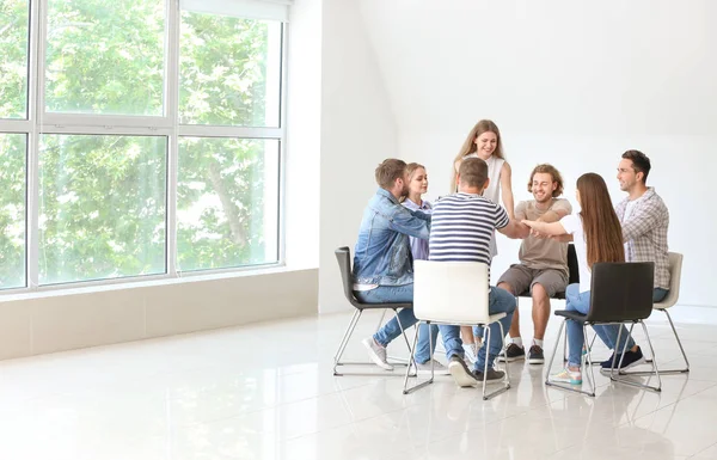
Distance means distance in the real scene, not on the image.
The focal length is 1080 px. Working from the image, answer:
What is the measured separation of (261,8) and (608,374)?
394 centimetres

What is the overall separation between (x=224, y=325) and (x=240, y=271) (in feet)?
2.19

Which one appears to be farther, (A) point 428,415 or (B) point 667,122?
(B) point 667,122

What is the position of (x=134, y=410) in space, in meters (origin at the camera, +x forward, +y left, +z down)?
(5.13, 1.06, 0.85)

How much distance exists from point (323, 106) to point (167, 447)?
4.38m

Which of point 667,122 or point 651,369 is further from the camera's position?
point 667,122

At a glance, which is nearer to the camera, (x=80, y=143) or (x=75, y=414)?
(x=75, y=414)

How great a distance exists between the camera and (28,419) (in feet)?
16.2

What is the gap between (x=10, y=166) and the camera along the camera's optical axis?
6797mm

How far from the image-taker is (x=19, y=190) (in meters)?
6.86

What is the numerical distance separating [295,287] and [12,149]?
245 centimetres

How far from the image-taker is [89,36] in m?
7.14

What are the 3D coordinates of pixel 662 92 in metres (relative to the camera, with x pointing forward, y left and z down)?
(7.86, -2.21, -1.00)

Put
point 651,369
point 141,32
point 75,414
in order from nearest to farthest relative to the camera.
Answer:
point 75,414 → point 651,369 → point 141,32

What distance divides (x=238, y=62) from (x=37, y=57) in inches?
70.4

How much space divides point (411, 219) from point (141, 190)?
255 centimetres

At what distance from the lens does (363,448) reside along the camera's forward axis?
4473 millimetres

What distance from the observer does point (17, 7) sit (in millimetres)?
6746

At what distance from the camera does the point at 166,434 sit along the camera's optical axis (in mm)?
4695

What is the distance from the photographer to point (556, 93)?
830 centimetres

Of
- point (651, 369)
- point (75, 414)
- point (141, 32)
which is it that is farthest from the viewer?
point (141, 32)

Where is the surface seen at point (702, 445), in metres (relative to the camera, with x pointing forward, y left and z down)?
(4.62, -1.46, 0.92)

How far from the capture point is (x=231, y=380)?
5855 mm
